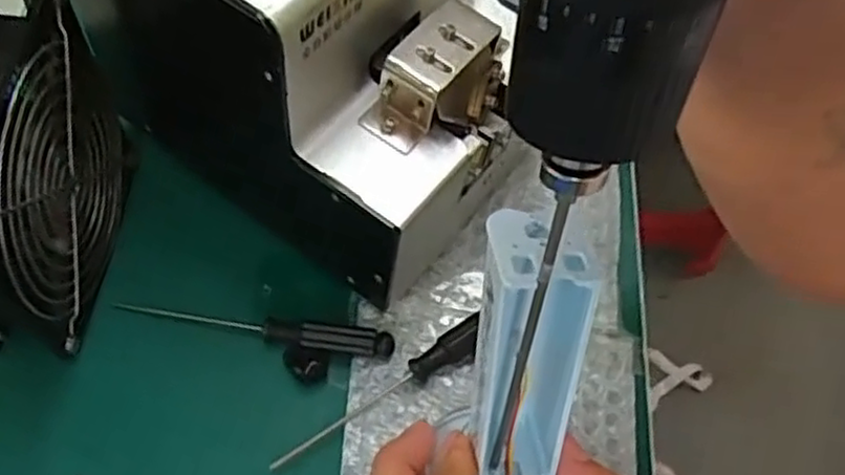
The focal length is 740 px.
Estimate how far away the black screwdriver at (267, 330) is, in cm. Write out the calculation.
Opposite edges: (120, 311), (395, 343)
True span across the view ~ 12.7 cm
Span in pixels = sqrt((395 - 120)**2 + (343 - 311)**2) = 277 px
Distance from the camera = focal length * true span / span in pixels = 740 * 12.7 / 277 = 33.9 cm
